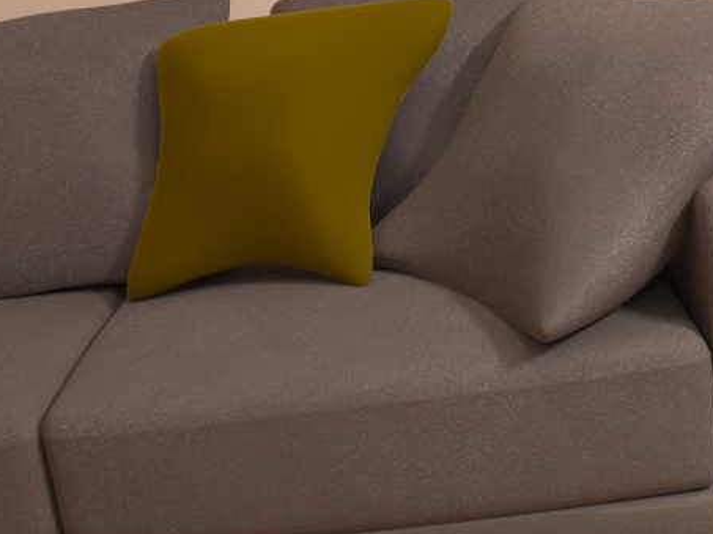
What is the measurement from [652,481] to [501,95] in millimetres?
693

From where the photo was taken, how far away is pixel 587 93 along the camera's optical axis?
7.22 ft

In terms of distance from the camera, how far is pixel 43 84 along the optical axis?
2.83 m

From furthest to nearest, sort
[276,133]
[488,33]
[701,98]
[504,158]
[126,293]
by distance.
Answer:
[126,293] → [488,33] → [276,133] → [504,158] → [701,98]

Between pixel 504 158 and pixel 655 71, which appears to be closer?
pixel 655 71

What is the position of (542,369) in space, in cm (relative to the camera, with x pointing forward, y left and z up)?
(210, -27, -15)

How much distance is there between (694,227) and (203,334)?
2.69 ft

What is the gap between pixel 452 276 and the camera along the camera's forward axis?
237 centimetres

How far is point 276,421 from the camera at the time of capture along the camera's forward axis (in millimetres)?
2127

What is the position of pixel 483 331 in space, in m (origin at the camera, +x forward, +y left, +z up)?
(2.21, -0.20, -0.10)

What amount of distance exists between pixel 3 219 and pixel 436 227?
94 centimetres

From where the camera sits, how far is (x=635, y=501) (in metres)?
2.16

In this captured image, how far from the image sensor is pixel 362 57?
8.30ft

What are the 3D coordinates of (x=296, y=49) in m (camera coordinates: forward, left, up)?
(2.58, 0.11, 0.40)

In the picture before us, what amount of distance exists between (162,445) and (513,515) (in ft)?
1.79

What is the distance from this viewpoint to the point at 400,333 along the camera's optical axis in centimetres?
224

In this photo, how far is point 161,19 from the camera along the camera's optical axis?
2.94 m

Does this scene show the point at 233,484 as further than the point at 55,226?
No

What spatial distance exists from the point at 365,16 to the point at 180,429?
35.0 inches

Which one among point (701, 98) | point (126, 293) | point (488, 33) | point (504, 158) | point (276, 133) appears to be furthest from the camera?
point (126, 293)

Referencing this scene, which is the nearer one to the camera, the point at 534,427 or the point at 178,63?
the point at 534,427

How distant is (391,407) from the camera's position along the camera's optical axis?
83.2 inches

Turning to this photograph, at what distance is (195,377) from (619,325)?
66 cm
